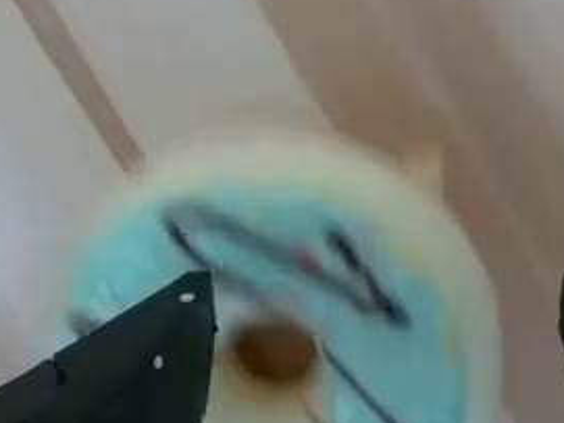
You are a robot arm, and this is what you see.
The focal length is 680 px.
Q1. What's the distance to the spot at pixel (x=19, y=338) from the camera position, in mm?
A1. approx. 155 mm

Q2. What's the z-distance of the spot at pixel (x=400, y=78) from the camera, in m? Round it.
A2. approx. 0.12 m

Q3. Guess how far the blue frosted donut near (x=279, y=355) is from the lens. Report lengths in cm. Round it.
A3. approx. 12 cm

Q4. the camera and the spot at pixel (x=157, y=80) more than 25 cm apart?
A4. no

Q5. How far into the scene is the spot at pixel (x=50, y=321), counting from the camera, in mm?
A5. approx. 152 mm

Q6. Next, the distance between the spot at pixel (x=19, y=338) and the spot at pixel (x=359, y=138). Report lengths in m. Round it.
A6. approx. 0.09 m

